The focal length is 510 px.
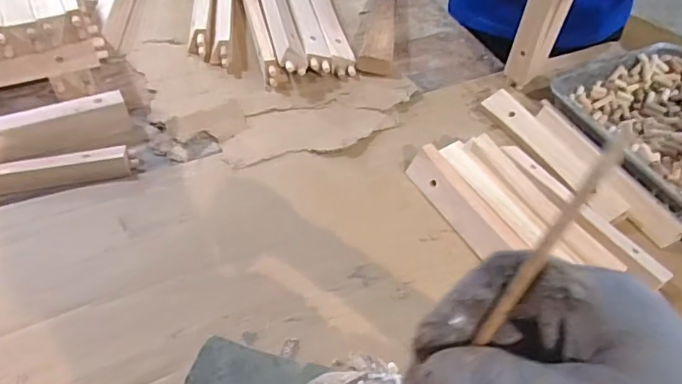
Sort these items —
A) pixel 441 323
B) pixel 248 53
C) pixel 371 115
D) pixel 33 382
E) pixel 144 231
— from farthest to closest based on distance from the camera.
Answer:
1. pixel 248 53
2. pixel 371 115
3. pixel 144 231
4. pixel 33 382
5. pixel 441 323

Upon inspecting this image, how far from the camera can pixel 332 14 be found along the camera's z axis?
864 mm

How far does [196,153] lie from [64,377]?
1.023 ft

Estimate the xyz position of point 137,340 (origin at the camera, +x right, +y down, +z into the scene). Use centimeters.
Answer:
(-19.9, 14.6, 49.9)

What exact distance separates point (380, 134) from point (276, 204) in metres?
0.194

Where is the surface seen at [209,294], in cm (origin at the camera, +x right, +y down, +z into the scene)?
(-13.9, 10.9, 54.0)

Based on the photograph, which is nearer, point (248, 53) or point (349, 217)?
point (349, 217)

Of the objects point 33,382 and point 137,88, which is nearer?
point 33,382

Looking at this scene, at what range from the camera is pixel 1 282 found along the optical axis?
20.41 inches

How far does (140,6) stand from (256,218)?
483 mm

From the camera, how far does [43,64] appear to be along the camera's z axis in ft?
2.215

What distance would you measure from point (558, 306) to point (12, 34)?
0.698m

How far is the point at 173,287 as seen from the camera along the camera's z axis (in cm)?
54.4

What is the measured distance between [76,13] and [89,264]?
0.320 metres

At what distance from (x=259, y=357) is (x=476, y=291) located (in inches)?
6.74

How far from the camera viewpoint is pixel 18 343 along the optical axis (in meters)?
0.487

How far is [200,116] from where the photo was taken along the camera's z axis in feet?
2.236

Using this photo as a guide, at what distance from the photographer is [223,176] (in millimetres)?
644

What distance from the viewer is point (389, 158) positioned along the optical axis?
68.9cm

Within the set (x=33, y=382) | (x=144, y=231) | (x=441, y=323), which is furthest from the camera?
(x=144, y=231)

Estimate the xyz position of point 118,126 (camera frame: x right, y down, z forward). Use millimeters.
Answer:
(-287, -83, 678)

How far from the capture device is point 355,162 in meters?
0.677

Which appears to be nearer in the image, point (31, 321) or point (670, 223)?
point (31, 321)
